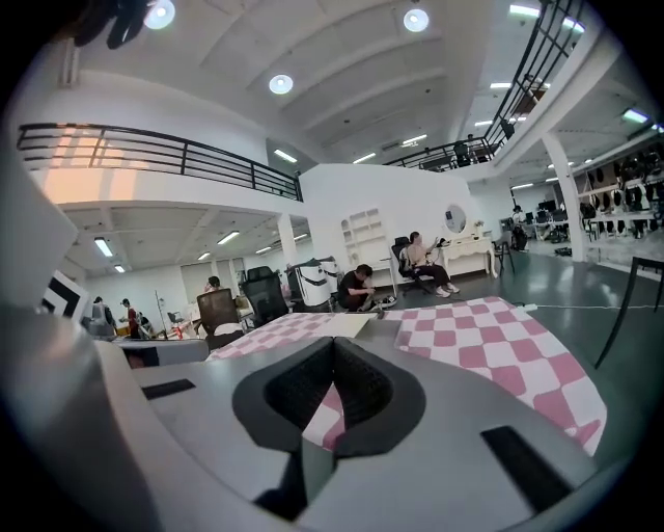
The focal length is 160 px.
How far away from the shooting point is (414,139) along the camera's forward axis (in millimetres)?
5431

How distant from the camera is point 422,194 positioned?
9.363 ft

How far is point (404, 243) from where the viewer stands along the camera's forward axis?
9.699ft

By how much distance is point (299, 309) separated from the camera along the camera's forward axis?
9.277 feet

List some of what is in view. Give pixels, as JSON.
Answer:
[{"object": "tablecloth", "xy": [488, 338]}]

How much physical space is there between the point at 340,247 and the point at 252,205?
2.157 m

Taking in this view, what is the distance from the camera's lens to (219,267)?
6059mm

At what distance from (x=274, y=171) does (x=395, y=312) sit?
4.375 m

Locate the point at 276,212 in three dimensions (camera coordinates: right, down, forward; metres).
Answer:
(-1.303, -1.082, 3.388)

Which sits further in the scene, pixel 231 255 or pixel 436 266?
pixel 231 255

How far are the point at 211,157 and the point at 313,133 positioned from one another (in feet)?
14.233

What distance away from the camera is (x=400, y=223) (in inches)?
121.45

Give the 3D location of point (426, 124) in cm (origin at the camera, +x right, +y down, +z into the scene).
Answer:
(385.1, -561.1, 471.0)

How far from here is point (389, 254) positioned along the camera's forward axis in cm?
321.5

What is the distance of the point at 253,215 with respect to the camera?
361.2 cm

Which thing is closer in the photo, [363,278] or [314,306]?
[363,278]

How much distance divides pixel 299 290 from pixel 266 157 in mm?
3628

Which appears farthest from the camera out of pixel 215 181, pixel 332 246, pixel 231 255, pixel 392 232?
pixel 231 255
